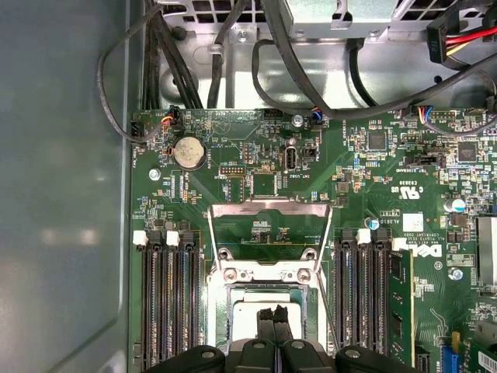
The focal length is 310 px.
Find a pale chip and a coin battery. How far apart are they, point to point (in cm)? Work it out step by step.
Pale chip: pixel (248, 322), depth ≈ 18.7 cm
Coin battery: pixel (189, 152), depth ≈ 19.8 cm
Difference across the image ≈ 11.2 cm
Depth difference = 19.8 − 18.7 = 1.1 cm
Distance = √(difference across the image² + depth difference²) = √(11.2² + 1.1²) = 11.3 cm
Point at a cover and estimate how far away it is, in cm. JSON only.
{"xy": [268, 208], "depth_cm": 19.7}
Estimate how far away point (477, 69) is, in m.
0.180
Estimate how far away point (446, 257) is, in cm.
19.5
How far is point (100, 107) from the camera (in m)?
0.171
